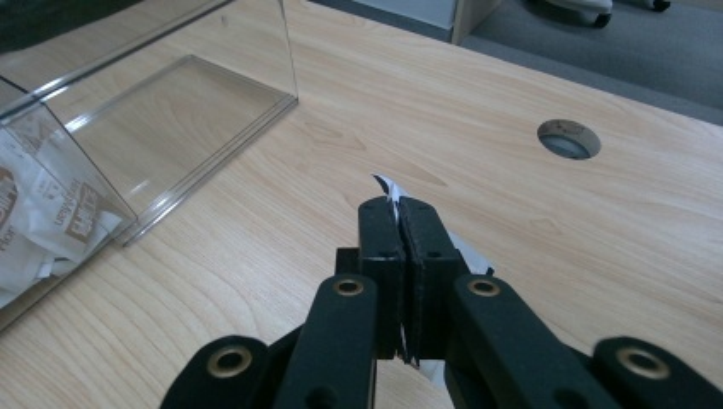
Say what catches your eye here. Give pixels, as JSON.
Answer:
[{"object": "clear rectangular plastic box", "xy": [171, 109]}, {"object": "thin white paper sachet", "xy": [386, 184]}]

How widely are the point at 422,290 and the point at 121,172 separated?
218 mm

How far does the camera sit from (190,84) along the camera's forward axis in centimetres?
23.5

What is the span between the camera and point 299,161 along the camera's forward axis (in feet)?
0.972

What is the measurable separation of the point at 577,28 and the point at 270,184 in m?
1.845

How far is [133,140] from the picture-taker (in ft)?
0.722

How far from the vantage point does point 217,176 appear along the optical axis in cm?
28.7

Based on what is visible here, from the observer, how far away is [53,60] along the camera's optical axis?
305 mm

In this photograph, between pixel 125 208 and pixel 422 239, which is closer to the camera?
pixel 422 239

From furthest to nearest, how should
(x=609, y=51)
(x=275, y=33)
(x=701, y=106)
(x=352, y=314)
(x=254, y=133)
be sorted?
1. (x=609, y=51)
2. (x=701, y=106)
3. (x=254, y=133)
4. (x=275, y=33)
5. (x=352, y=314)

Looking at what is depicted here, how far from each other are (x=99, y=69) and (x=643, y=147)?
38.1 centimetres

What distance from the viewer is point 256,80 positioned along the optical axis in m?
0.284

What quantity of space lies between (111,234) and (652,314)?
33.8cm

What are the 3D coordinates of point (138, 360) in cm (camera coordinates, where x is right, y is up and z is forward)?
(-12.2, -8.6, 20.3)

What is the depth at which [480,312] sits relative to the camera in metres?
0.063

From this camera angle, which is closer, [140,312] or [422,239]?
[422,239]

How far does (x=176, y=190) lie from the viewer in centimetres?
26.7

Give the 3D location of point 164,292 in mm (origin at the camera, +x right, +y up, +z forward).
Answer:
(-121, -54, 228)
